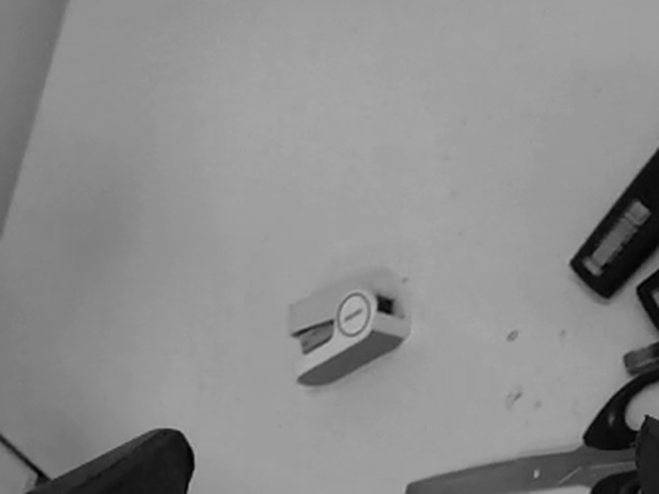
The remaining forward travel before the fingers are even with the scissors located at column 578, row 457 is 8.5 cm.
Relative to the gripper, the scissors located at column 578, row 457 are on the right.
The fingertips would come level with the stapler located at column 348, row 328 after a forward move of 16.0 cm.
